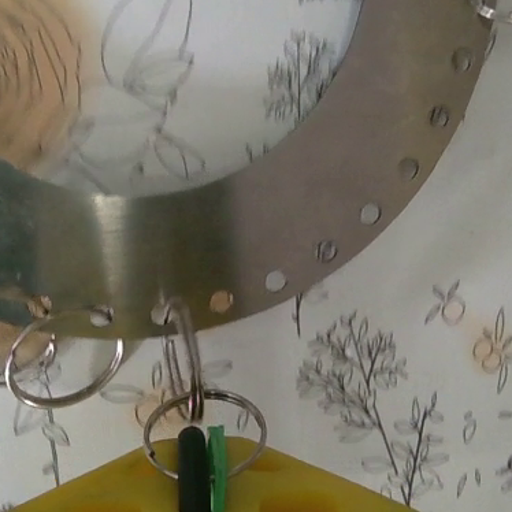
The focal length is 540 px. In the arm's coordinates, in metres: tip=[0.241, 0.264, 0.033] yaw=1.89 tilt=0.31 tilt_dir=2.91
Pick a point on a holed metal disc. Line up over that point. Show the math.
Holed metal disc: at (95, 249)
Going straight down, the gripper lands at: (182, 415)
Error right in the picture ≈ -0.017 m
Error up in the picture ≈ 0.036 m
Picture right, in the arm's axes = (cos(yaw), sin(yaw)) = (cos(1.89), sin(1.89)) = (-0.314, 0.949)
Picture up, in the arm's axes = (-sin(yaw), cos(yaw)) = (-0.949, -0.314)
Move = error right * picture right + error up * picture up = -0.017 * (-0.314, 0.949) + 0.036 * (-0.949, -0.314) = (-0.029, -0.027) m
Goal = tip + move = (0.241, 0.264) + (-0.029, -0.027) = (0.212, 0.237) m
Length of the move = sqrt((-0.029)^2 + (-0.027)^2) = 0.040 m
Lined up already (within 0.02 m)? 0.040 >= 0.02, so no
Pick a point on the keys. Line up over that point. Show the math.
Keys: at (212, 509)
Going straight down, the gripper lands at: (182, 415)
Error right in the picture ≈ -0.003 m
Error up in the picture ≈ 0.008 m (as if seen from straight overhead; perspective puts the point's pixel below the landing spot)
Picture right, in the arm's axes = (cos(yaw), sin(yaw)) = (cos(1.89), sin(1.89)) = (-0.314, 0.949)
Picture up, in the arm's axes = (-sin(yaw), cos(yaw)) = (-0.949, -0.314)
Move = error right * picture right + error up * picture up = -0.003 * (-0.314, 0.949) + 0.008 * (-0.949, -0.314) = (-0.007, -0.005) m
Goal = tip + move = (0.241, 0.264) + (-0.007, -0.005) = (0.234, 0.259) m
Length of the move = sqrt((-0.007)^2 + (-0.005)^2) = 0.009 m
Lined up already (within 0.02 m)? 0.009 < 0.02, so yes
